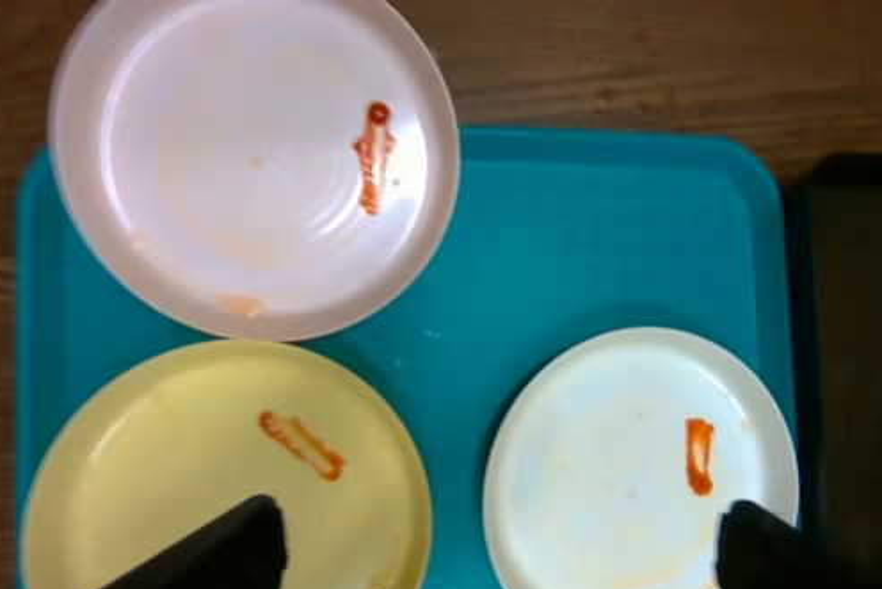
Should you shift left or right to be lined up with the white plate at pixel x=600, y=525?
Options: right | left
right
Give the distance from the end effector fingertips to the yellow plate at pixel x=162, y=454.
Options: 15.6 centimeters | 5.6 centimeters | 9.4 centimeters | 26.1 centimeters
26.1 centimeters
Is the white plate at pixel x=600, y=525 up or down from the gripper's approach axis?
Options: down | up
down
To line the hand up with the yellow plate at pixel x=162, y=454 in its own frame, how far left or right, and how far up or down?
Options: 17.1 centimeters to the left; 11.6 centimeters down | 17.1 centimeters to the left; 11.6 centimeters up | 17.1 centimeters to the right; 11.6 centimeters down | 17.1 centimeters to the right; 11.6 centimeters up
17.1 centimeters to the left; 11.6 centimeters down
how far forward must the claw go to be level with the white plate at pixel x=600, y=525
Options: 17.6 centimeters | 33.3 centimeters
17.6 centimeters
